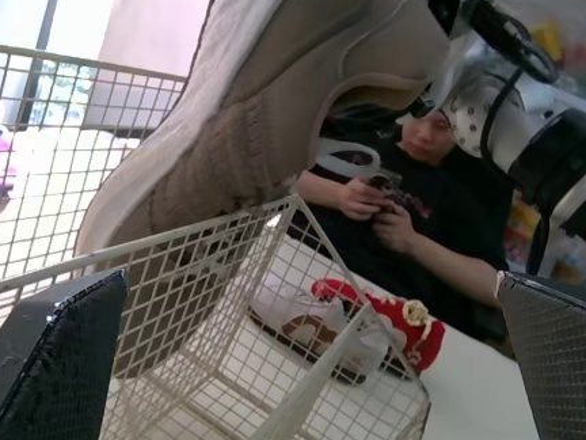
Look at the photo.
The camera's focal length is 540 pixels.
Query: Does pixel <206, 289> sit beyond the 640 mm mark from the camera? Answer yes or no.
Result: no
Query: Estimate how far from the lens pixel <215, 429> is. Reply in plain English.
Result: Pixel <215, 429> has a depth from the camera of 392 mm.
Query: What's the as-the-crow-flies distance from pixel <206, 289> to pixel <243, 110>? Reply in plain English.
Result: A straight line from pixel <206, 289> to pixel <243, 110> would be 110 mm long.
Query: In terms of distance from the camera, by what margin does pixel <198, 368> exceed pixel <132, 428>? Reply in plain English.
Result: The camera's distance to pixel <198, 368> is greater than its distance to pixel <132, 428> by 65 mm.
Query: Pixel <243, 110> farther than pixel <582, 425> by? Reply in plain English.
Result: The difference in camera distance, pixel <243, 110> minus pixel <582, 425>, is 167 mm.
